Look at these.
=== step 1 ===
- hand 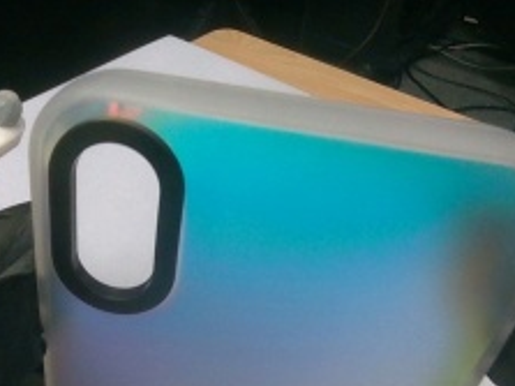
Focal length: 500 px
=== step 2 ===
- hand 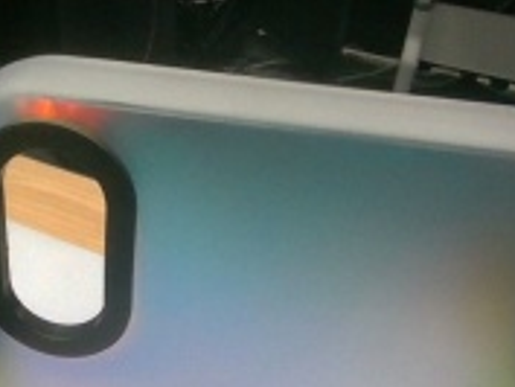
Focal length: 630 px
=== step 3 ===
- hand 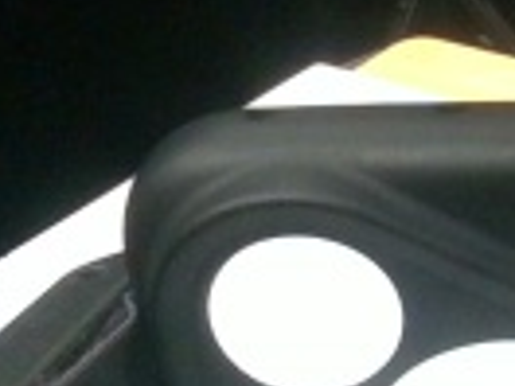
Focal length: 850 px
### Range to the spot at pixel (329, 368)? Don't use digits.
Eight centimetres

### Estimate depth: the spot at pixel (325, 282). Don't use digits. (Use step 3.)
Eight centimetres

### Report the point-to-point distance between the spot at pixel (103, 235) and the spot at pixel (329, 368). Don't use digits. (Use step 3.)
Forty-four centimetres

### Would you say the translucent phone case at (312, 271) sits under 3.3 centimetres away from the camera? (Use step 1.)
Nope

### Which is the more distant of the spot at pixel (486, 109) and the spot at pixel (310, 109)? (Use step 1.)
The spot at pixel (486, 109)

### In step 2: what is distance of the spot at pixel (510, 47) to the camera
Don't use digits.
One hundred sixty-one centimetres

